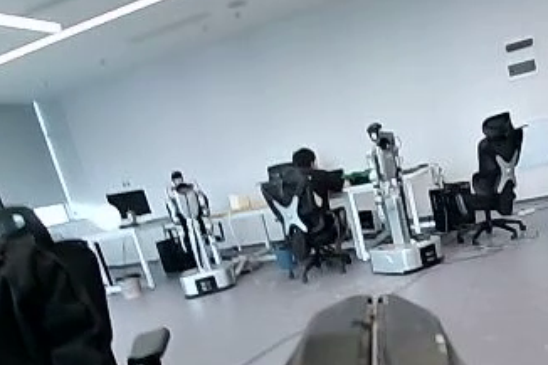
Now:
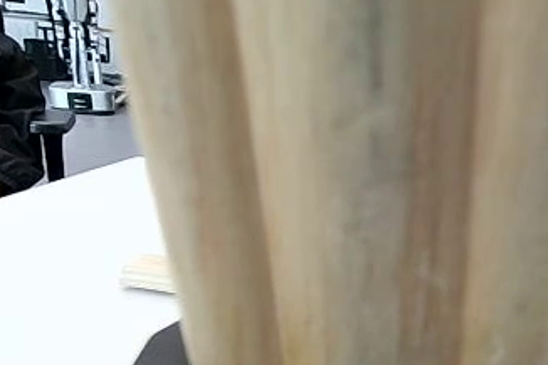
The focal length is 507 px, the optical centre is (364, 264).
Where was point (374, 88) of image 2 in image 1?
out of view
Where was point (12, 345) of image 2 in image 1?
out of view
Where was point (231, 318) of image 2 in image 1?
out of view
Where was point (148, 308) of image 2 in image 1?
out of view
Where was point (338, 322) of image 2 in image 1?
out of view
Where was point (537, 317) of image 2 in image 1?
out of view
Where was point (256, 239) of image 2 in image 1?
out of view
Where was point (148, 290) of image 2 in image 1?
out of view
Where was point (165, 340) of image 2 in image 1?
out of view
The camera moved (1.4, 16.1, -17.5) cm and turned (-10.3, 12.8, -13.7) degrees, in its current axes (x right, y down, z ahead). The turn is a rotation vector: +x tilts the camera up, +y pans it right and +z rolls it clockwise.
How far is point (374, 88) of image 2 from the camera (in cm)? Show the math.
Same point in image 1: out of view, so can't triangulate
Depth: about 4.6 cm
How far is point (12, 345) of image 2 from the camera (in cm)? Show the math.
Same point in image 1: out of view, so can't triangulate
Depth: about 35.2 cm
